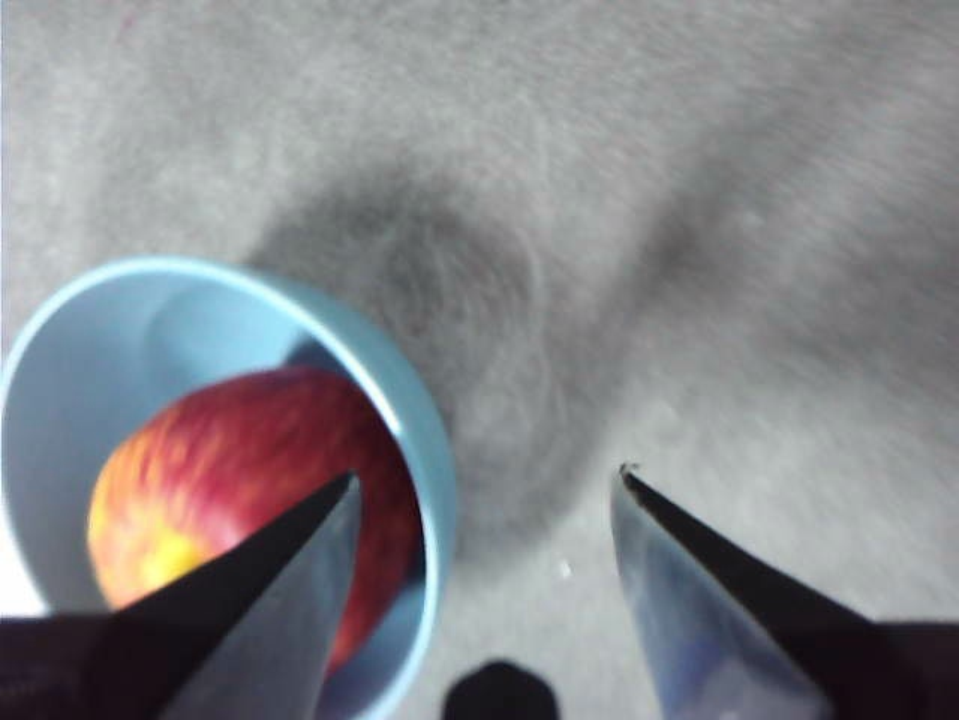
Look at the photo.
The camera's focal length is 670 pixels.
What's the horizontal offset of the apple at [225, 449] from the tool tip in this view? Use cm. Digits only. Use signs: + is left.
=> +6
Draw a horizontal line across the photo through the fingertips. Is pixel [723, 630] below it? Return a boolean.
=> true
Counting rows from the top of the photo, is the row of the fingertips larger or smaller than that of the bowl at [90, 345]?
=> larger
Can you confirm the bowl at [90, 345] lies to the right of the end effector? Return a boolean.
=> false
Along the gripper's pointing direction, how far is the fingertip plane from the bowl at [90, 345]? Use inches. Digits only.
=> 2
